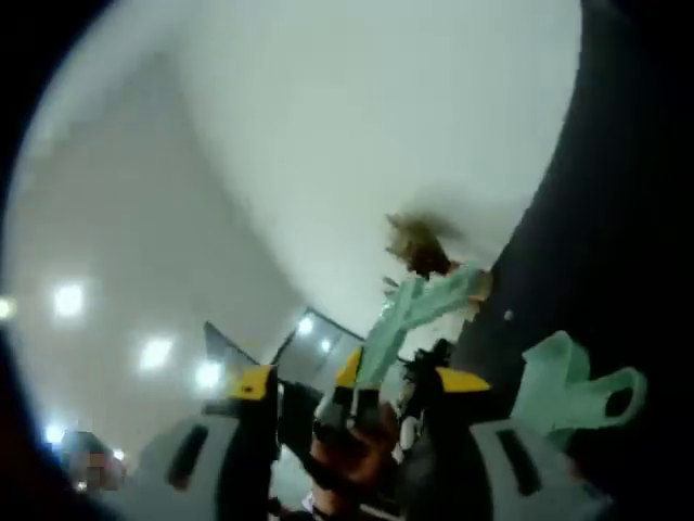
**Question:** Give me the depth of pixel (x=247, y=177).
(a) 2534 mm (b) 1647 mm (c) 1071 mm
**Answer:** c

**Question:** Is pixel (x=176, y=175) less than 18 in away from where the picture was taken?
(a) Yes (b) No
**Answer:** b

